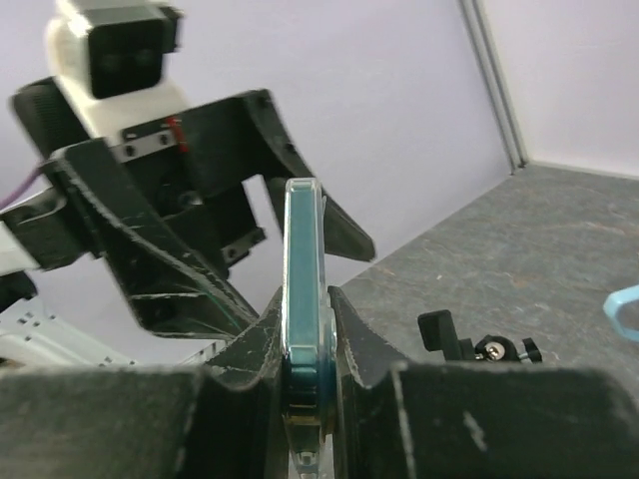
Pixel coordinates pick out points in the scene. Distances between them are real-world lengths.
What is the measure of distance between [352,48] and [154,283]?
0.65m

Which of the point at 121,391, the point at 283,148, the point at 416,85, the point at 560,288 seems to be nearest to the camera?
the point at 121,391

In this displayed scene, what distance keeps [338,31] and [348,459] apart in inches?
29.73

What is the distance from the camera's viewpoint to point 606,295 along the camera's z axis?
1.489 ft

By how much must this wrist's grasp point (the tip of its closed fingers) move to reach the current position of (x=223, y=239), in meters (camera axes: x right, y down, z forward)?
(-0.058, -0.021, 0.098)

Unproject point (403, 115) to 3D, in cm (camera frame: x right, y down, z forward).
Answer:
(17.1, -24.9, 77.4)

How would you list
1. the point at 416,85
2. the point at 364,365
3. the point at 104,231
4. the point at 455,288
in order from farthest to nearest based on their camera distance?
the point at 416,85 > the point at 455,288 > the point at 104,231 > the point at 364,365

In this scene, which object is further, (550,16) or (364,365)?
(550,16)

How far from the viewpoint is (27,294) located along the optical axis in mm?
452

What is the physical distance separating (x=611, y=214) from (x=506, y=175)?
334mm

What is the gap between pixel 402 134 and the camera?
786 mm

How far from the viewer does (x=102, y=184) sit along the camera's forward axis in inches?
6.68

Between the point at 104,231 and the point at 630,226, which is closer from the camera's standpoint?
the point at 104,231

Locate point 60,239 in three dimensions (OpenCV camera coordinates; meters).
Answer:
(-0.132, -0.001, 0.198)

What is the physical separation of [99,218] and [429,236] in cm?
65.7

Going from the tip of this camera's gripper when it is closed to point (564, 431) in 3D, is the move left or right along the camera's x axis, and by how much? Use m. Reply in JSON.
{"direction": "right", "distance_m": 0.022}

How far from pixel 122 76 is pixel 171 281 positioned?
0.11 meters

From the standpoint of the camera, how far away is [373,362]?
0.08 m

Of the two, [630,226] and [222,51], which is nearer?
[630,226]

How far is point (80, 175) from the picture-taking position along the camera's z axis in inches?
6.52

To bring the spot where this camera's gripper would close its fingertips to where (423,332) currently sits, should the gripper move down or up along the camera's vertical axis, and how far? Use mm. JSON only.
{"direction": "down", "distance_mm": 48}

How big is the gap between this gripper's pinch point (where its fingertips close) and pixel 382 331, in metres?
0.47

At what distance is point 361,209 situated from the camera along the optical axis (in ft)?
2.67

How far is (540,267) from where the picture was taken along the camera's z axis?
543mm

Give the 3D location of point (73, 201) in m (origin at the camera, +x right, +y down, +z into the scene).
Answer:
(-0.110, -0.018, 0.174)

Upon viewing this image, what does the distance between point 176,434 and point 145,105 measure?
215mm

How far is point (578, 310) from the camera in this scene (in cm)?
45.5
